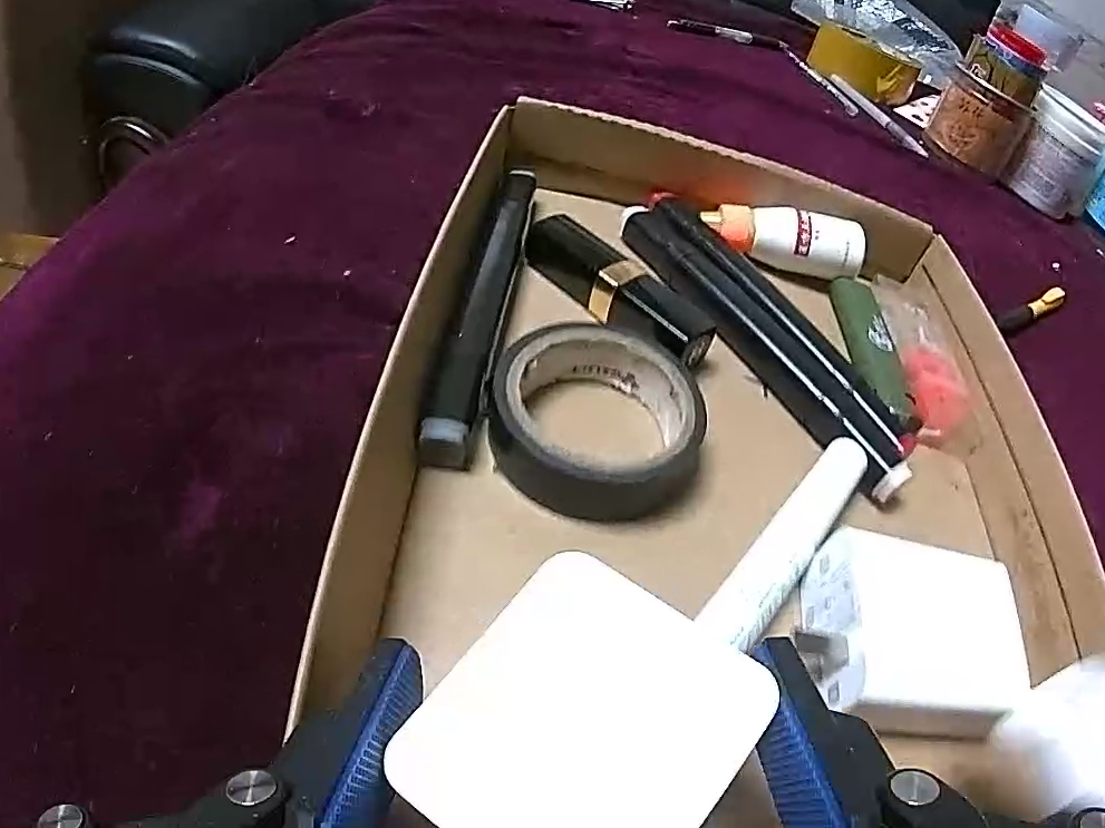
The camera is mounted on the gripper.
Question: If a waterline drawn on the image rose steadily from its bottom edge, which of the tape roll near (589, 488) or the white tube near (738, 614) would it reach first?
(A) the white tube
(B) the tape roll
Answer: A

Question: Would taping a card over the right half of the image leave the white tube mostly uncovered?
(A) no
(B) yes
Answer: A

